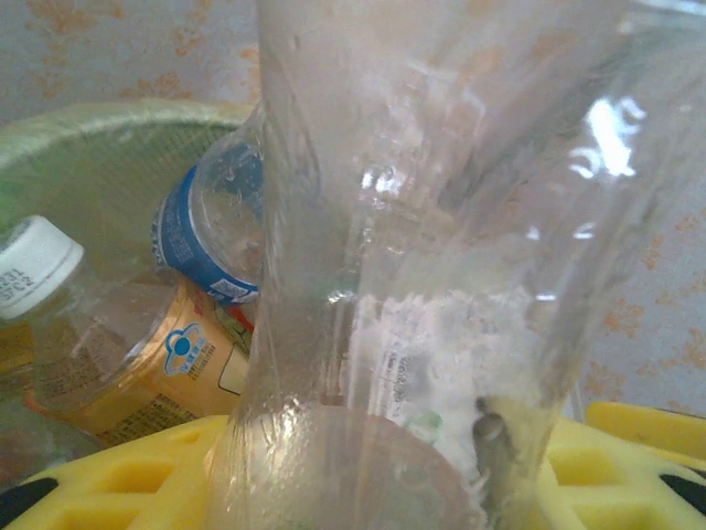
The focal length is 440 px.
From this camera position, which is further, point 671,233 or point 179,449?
point 671,233

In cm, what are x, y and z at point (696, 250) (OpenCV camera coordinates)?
(41.2, -1.9, 50.7)

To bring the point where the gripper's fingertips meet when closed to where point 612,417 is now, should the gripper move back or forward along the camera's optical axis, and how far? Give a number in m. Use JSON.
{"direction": "forward", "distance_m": 0.120}

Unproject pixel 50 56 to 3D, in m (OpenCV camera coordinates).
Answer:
(-0.190, -0.133, 0.275)

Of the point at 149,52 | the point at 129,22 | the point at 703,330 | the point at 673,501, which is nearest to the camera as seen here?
the point at 673,501

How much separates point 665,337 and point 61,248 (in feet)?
2.082

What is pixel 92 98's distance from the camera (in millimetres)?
313

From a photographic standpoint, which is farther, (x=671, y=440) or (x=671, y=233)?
(x=671, y=233)

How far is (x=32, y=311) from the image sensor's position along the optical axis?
0.130 metres

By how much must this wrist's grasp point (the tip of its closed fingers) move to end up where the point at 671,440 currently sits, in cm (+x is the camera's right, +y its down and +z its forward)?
(14.7, 4.5, 10.3)

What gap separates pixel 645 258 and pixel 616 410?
0.416 meters

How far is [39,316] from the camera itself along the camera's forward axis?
0.133 meters

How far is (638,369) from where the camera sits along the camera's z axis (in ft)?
1.821

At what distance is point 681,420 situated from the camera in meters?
0.202

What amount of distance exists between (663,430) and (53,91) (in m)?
0.413

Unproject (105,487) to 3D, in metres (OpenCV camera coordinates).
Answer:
(-0.038, 0.035, 0.067)

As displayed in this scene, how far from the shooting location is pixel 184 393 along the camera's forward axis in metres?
0.149

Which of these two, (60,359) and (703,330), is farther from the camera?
(703,330)

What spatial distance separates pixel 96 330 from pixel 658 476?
149 mm

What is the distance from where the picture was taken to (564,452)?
70 mm

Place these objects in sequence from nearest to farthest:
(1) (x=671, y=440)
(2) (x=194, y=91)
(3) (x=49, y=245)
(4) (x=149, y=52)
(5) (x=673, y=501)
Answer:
(5) (x=673, y=501) → (3) (x=49, y=245) → (1) (x=671, y=440) → (4) (x=149, y=52) → (2) (x=194, y=91)

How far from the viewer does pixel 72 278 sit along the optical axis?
13.7cm

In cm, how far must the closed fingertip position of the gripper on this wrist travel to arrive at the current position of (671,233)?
58.7

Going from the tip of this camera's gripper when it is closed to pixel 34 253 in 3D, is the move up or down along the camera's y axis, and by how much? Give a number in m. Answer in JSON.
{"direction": "up", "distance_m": 0.038}

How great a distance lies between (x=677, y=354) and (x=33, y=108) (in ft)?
2.291

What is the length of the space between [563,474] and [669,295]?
0.584 metres

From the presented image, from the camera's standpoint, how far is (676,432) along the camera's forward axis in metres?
0.197
